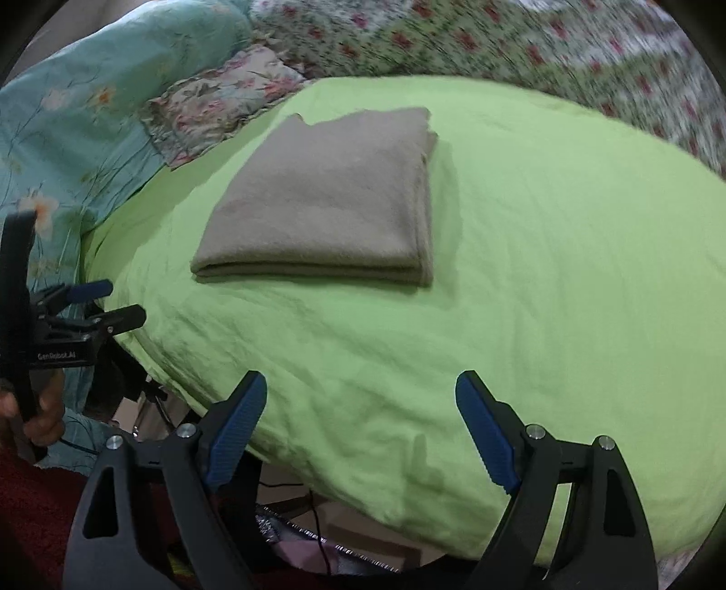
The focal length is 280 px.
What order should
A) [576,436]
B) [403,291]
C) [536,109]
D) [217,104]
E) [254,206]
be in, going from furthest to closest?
[217,104] → [536,109] → [254,206] → [403,291] → [576,436]

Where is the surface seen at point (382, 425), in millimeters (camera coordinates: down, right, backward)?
(79, 13, -161)

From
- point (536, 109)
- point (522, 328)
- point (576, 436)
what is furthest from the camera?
point (536, 109)

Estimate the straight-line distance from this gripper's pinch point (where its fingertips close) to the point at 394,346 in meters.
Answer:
0.062

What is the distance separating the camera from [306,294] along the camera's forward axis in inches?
8.62

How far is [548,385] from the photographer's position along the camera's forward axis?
0.471 feet

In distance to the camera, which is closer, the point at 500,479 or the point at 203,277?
the point at 500,479

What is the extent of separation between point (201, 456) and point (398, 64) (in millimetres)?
723

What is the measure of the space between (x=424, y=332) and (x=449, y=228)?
110 mm

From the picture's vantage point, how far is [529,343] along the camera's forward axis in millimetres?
165

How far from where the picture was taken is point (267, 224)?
0.737ft

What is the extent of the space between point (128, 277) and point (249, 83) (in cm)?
53.3

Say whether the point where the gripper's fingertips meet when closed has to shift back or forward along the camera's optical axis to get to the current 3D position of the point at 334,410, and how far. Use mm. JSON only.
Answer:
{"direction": "forward", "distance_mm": 42}

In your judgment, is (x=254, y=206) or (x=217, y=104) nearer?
(x=254, y=206)

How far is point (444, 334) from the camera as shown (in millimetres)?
186

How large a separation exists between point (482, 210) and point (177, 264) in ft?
1.157

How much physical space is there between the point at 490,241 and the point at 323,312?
158mm

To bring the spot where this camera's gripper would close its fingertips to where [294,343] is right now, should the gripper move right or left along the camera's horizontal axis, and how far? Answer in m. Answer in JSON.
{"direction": "left", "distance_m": 0.051}

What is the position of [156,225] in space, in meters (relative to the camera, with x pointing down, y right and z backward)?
(-0.119, -0.337, -0.357)

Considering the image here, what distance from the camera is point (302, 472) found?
16.4cm

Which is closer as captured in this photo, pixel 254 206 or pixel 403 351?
pixel 403 351

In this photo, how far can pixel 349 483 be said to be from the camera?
15.1 cm

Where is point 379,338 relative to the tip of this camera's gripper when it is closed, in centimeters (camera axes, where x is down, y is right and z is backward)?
(-0.8, 1.1, -6.2)

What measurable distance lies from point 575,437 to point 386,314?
0.521ft

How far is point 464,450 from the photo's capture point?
14.1cm

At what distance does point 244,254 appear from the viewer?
22.1 cm

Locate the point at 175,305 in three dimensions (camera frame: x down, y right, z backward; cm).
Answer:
(0.7, -19.8, -25.1)
